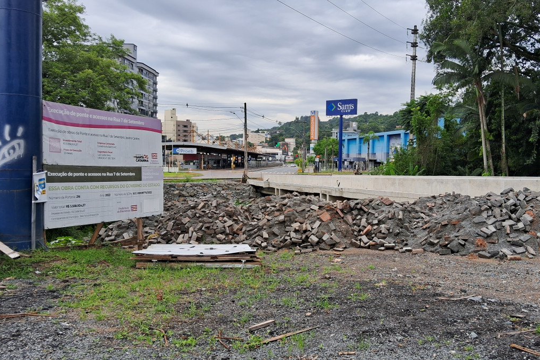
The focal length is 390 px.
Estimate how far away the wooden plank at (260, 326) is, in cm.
397.3
